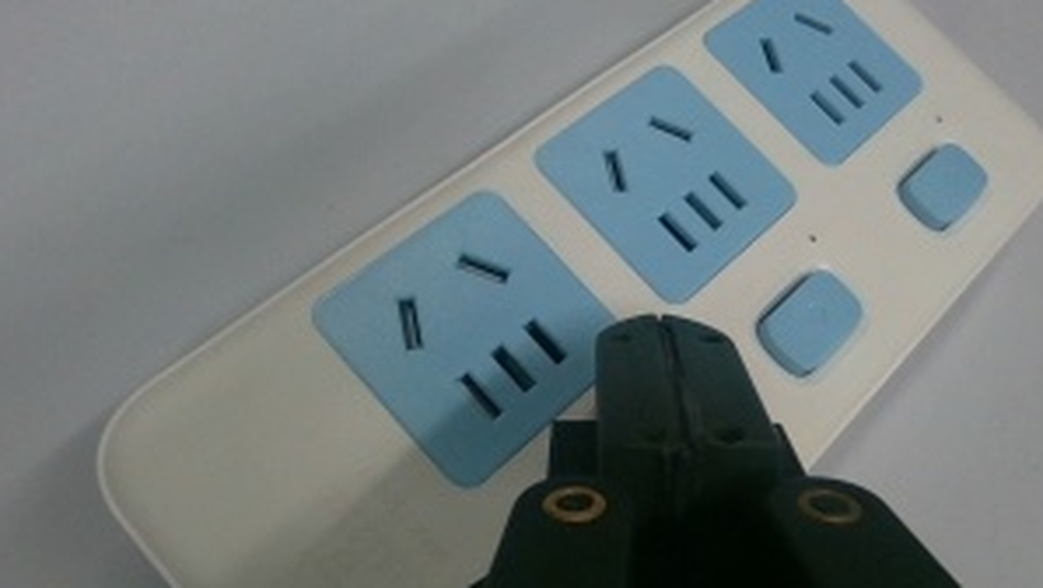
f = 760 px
the blue button seen at (810,320) depth estimate (cm):
12.2
breadth of the blue button seen at (810,320) (cm):
1.2
Euclidean the power strip seen at (600,285)–the blue button seen at (810,320) (cm):
3.5
distance camera to the power strip seen at (600,285) (cm):
11.7
